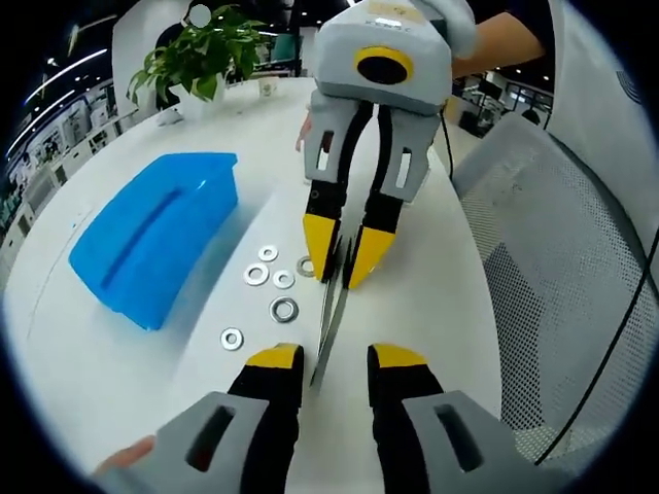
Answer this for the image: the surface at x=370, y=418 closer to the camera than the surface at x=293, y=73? yep
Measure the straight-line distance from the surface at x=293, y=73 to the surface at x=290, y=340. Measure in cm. Straight-line distance, the surface at x=293, y=73 to the surface at x=290, y=340: 193.6 centimeters.
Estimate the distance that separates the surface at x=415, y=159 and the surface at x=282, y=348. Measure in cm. A straight line from the surface at x=415, y=159 to the surface at x=282, y=348 would be 13.0 centimeters long.
